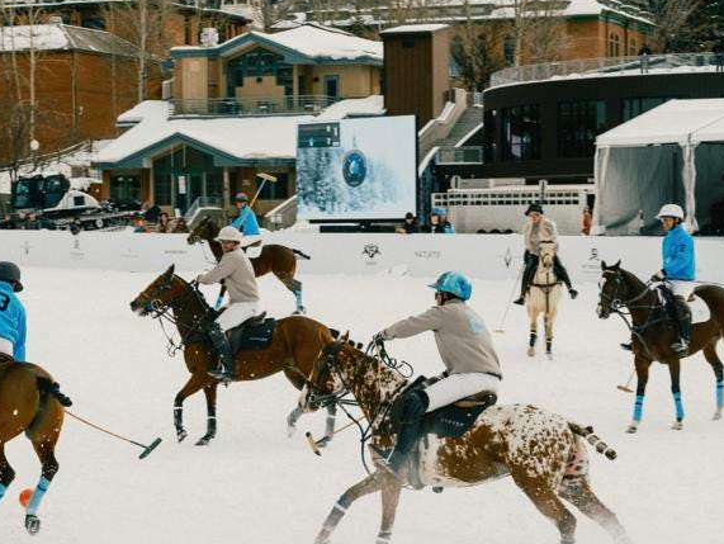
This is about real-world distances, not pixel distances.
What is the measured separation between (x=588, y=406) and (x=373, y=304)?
1017 centimetres

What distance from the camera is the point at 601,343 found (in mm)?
20986

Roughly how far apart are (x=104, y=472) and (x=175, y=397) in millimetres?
2498

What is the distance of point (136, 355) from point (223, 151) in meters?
39.9

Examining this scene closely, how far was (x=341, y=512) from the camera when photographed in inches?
363

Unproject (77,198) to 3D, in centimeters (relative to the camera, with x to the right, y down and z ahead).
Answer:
(-1180, -307, 5491)

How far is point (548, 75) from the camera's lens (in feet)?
174

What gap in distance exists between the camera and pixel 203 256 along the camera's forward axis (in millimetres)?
31802

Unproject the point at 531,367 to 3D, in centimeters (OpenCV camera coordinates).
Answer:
(235, 132, 1862)

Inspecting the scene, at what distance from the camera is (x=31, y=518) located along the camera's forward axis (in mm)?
9918

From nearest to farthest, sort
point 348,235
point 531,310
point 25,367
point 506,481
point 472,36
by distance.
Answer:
point 25,367, point 506,481, point 531,310, point 348,235, point 472,36

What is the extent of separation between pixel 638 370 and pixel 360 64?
51634 millimetres

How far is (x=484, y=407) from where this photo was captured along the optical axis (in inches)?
346

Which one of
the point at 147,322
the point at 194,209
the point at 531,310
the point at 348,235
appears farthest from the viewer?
the point at 194,209

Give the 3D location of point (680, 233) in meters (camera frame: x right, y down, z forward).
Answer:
(3.44, -0.41, 14.73)

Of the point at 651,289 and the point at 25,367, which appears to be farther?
the point at 651,289

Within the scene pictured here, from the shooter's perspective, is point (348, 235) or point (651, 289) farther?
point (348, 235)

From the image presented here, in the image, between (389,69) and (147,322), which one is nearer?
(147,322)

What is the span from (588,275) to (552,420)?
2101cm

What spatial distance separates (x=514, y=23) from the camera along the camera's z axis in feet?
246

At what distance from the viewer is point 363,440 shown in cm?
905

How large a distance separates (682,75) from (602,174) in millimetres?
8467

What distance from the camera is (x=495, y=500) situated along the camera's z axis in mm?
11218
